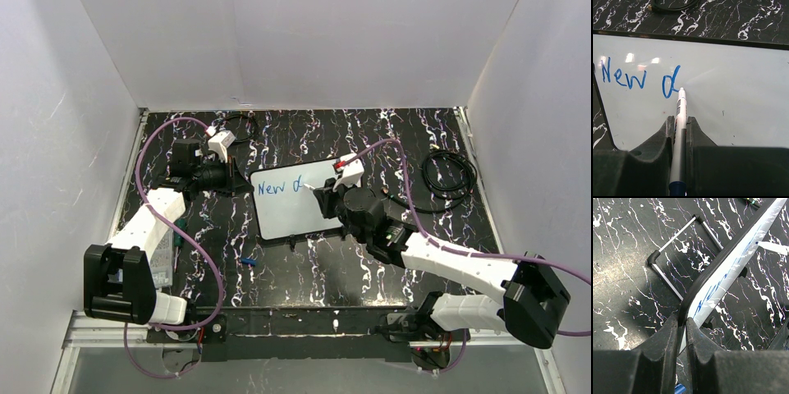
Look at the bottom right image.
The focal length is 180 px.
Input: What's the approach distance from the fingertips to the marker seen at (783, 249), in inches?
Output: 4in
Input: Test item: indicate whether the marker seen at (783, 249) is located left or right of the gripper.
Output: right
